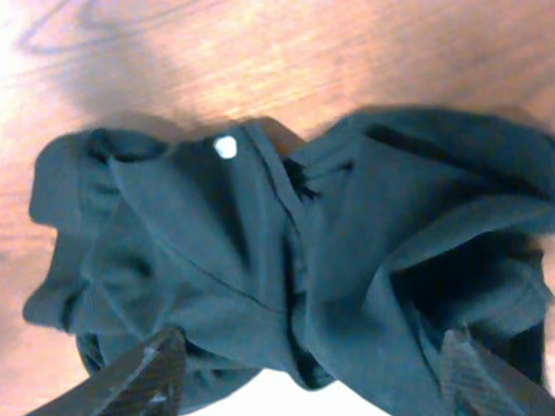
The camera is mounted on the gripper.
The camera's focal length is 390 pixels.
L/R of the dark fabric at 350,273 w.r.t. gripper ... right
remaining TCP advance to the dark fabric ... 0.115 metres
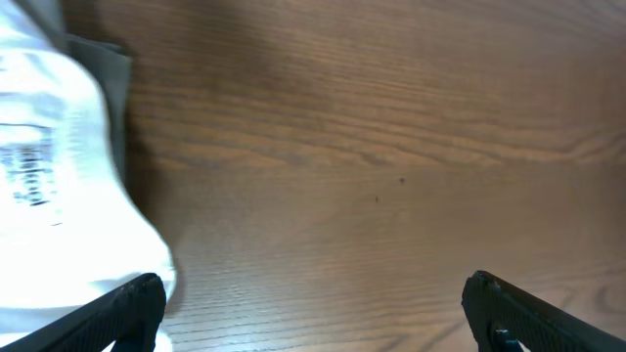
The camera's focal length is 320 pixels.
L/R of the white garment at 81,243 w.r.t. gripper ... left
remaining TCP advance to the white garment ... 0.060 metres
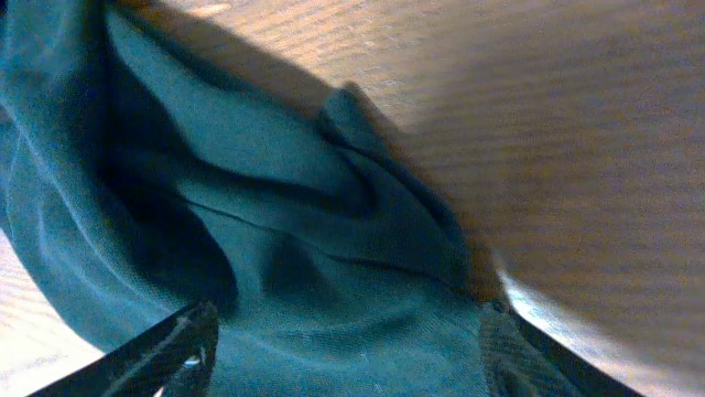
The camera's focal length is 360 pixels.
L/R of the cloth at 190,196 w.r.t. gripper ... left
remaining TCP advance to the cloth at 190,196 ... 0.050 metres
